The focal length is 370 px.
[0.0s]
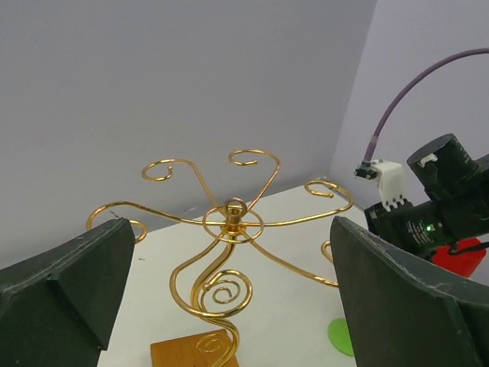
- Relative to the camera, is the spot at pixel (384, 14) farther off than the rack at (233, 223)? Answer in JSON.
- {"value": true}
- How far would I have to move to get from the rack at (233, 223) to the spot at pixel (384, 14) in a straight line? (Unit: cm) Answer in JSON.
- {"value_cm": 80.1}
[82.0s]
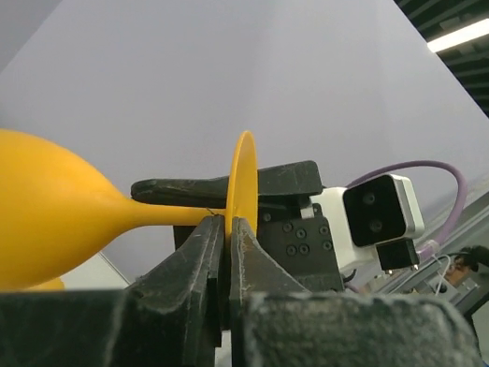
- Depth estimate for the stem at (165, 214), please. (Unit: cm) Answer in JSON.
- {"value_cm": 15.4}
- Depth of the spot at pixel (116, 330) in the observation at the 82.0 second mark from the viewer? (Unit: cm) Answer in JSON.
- {"value_cm": 3.3}
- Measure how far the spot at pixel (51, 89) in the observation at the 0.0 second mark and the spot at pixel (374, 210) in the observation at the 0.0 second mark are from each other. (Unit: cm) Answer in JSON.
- {"value_cm": 51.6}
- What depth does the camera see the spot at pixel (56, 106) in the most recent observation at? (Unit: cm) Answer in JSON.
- {"value_cm": 91.9}
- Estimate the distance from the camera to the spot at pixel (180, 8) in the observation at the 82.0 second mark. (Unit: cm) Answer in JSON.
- {"value_cm": 85.1}
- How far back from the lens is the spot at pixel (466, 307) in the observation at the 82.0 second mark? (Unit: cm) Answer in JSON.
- {"value_cm": 75.9}
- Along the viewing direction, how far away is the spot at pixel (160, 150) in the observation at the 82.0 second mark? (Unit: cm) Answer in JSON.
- {"value_cm": 92.8}
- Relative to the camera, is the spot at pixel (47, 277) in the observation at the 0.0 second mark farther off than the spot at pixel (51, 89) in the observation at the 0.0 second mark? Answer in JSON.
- {"value": false}
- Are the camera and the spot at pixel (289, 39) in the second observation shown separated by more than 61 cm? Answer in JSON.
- {"value": true}
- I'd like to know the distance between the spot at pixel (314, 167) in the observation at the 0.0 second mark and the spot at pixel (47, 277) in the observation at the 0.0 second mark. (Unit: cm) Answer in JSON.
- {"value_cm": 105.8}
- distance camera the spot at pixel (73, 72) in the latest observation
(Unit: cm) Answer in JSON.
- {"value_cm": 89.8}
